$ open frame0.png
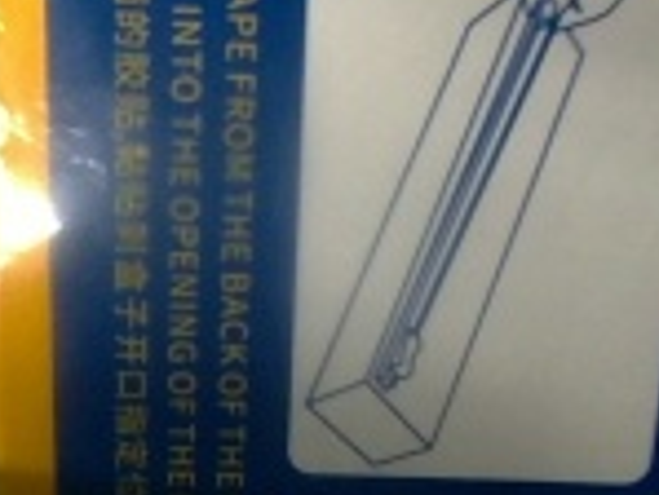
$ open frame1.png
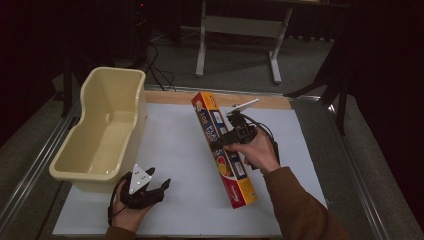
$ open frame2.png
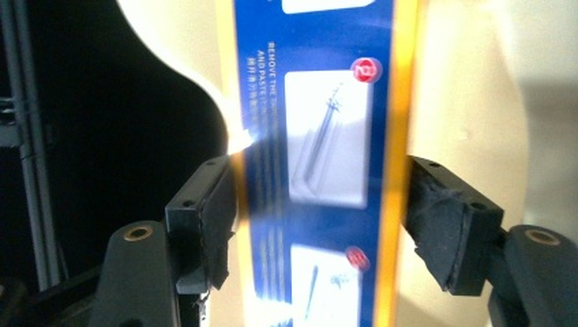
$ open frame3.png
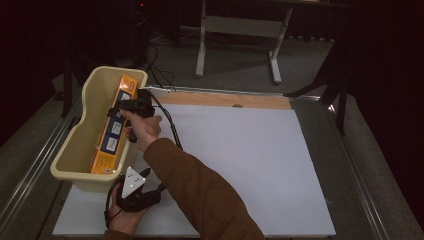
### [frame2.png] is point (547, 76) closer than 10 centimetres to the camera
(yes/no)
no

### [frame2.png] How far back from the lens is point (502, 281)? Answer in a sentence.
The depth of point (502, 281) is 6.6 centimetres.

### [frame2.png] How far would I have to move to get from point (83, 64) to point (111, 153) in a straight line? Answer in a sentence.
Between point (83, 64) and point (111, 153), the distance is 21.4 centimetres.

